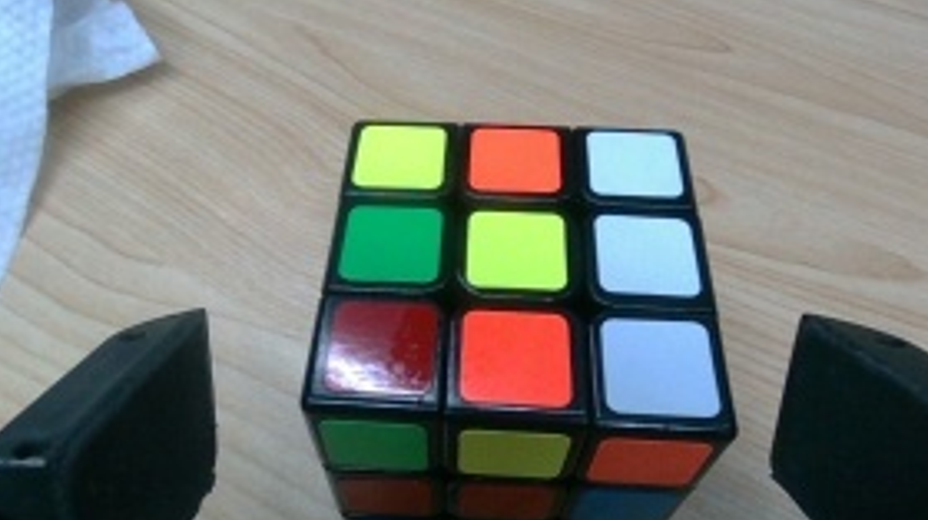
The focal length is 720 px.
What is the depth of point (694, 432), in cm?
9.1
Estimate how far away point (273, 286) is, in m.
0.17
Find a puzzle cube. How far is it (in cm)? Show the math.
Location: (518, 336)
Endpoints: (317, 335), (721, 344)
Span in pixels = sqrt((721 - 317)^2 + (344 - 335)^2) = 404 px
True span: about 5.4 cm
Depth = focal length * true span / span in pixels = 720 * 5.4 / 404 = 9.6 cm
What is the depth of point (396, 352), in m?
0.10
